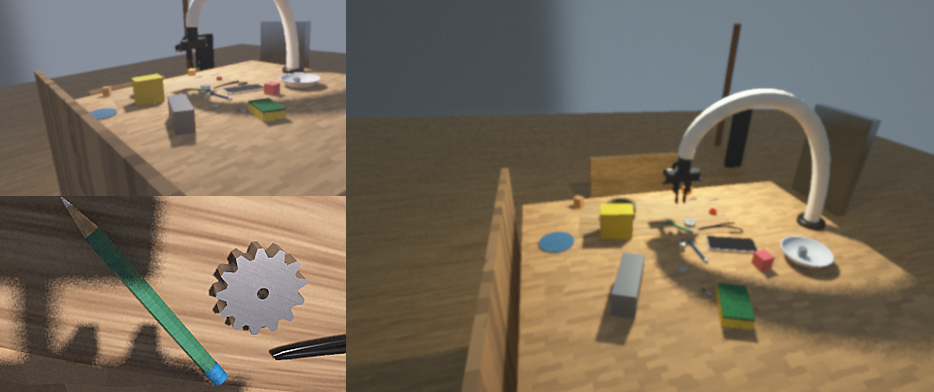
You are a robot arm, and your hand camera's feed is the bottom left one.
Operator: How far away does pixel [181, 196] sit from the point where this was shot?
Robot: 0.147 meters or so.
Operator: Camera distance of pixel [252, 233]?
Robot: That's 0.154 meters.
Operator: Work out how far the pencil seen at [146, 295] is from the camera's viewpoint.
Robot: The camera is 0.156 meters from the pencil seen at [146, 295].
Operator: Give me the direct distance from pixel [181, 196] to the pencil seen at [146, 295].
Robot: Straight line: 0.045 meters.
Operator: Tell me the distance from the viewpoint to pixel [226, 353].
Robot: 0.179 meters or so.
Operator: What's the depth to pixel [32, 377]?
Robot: I'd estimate 0.182 meters.
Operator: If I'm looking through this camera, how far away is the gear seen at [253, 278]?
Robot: The depth is 0.152 meters.
